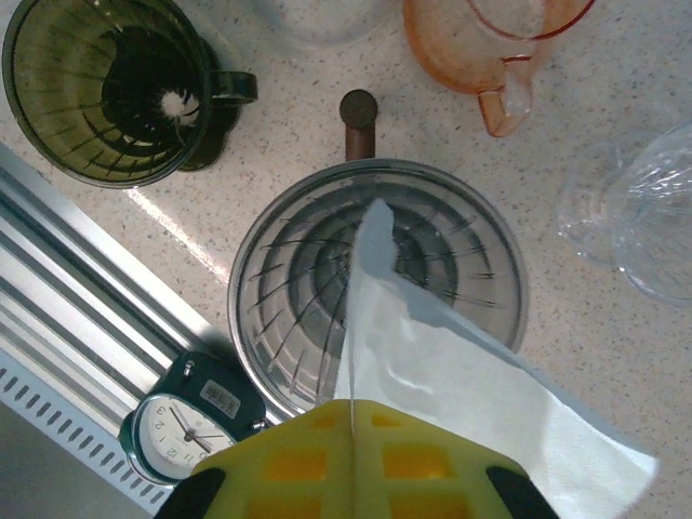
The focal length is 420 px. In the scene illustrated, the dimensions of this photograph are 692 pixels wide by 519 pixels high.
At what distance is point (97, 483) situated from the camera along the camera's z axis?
36.7cm

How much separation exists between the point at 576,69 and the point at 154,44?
0.276 metres

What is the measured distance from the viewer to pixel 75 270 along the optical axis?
1.060 ft

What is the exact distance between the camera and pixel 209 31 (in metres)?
0.284

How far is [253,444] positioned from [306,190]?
0.285ft

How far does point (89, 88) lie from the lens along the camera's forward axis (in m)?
0.250

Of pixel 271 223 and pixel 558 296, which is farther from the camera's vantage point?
pixel 558 296

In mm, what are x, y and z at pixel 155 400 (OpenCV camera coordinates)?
(-133, 95, 291)

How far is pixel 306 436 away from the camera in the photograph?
0.073 metres

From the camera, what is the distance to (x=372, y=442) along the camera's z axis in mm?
70

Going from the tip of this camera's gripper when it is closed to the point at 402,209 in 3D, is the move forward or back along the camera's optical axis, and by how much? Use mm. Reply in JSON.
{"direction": "forward", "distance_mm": 58}

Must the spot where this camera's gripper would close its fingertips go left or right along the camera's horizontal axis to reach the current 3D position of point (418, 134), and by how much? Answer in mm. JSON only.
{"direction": "right", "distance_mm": 49}

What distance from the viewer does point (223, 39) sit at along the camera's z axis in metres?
0.285

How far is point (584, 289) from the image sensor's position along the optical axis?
1.066 feet

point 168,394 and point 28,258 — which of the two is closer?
point 168,394

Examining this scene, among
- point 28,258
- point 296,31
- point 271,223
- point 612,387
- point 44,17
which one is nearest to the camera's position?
point 271,223

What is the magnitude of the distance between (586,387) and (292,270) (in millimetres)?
300

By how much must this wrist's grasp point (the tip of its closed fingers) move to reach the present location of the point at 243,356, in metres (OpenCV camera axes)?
(-0.039, -0.001, 0.059)

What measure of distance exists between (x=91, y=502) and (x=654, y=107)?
1.823 feet

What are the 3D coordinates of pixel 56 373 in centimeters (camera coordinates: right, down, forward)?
(-23.8, 9.0, 34.2)

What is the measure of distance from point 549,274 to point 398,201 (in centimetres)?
22.3

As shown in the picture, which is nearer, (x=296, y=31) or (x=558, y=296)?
(x=296, y=31)

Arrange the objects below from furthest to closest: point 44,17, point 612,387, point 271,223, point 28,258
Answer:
1. point 612,387
2. point 28,258
3. point 44,17
4. point 271,223

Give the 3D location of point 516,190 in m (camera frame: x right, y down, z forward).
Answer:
(0.123, -0.053, 0.308)

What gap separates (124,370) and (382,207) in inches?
11.49

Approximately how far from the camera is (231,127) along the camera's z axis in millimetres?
298

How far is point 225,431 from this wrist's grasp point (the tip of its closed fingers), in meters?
0.228
